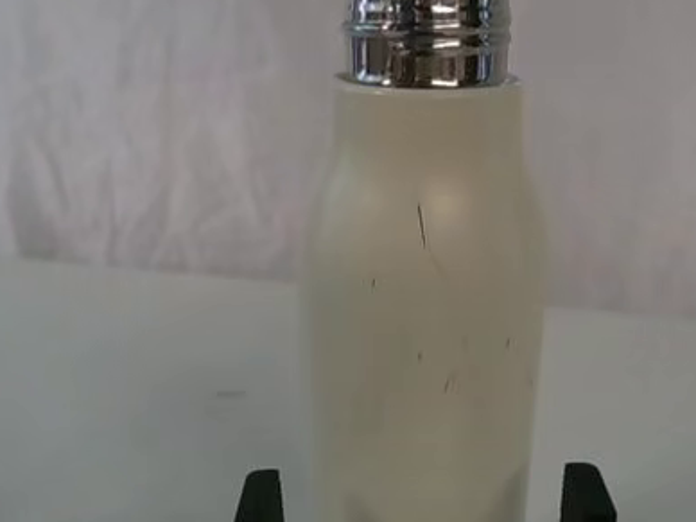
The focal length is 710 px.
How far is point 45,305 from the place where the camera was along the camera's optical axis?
556 millimetres

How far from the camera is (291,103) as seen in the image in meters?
0.583

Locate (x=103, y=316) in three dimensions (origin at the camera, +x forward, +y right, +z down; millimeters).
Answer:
(534, -180, 41)

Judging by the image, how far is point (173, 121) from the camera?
619 mm

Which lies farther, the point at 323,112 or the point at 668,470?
the point at 323,112

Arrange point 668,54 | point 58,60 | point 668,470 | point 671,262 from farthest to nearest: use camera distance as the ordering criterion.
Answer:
1. point 58,60
2. point 671,262
3. point 668,54
4. point 668,470

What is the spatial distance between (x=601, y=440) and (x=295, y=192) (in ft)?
1.118

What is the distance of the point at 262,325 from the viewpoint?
1.673 feet

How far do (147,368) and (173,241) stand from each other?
0.734 feet

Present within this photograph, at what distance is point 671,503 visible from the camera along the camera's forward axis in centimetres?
31.7

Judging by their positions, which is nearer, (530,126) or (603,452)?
(603,452)

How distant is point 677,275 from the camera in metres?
0.545

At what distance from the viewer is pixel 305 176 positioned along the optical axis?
60.3 centimetres

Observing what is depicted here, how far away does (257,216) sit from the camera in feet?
2.063

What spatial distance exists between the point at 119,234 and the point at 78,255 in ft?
0.177

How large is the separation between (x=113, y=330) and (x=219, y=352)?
8.9 centimetres

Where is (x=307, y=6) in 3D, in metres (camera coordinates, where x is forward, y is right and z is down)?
(0.553, -0.031, -0.199)
